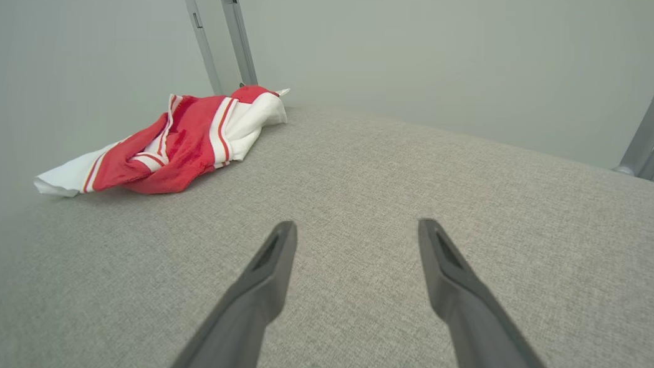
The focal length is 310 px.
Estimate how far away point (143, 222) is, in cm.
27.7
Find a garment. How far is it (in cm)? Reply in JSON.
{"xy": [203, 135], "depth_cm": 33.9}
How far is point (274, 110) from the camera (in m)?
0.394
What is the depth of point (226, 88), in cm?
97.4
